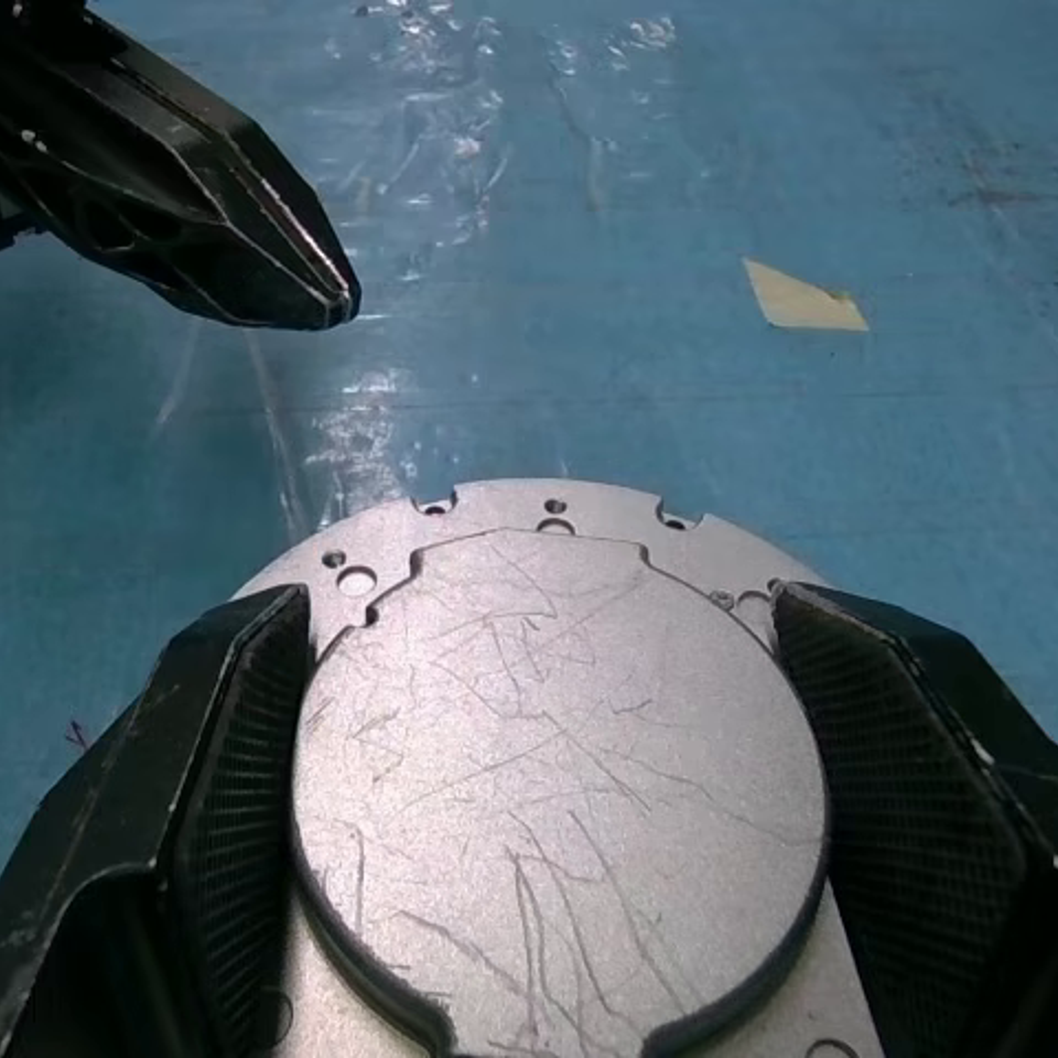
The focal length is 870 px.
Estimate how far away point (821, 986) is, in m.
0.070
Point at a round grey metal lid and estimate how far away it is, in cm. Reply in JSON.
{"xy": [558, 794], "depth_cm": 7.8}
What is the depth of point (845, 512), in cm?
17.5
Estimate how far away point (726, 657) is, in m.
0.088
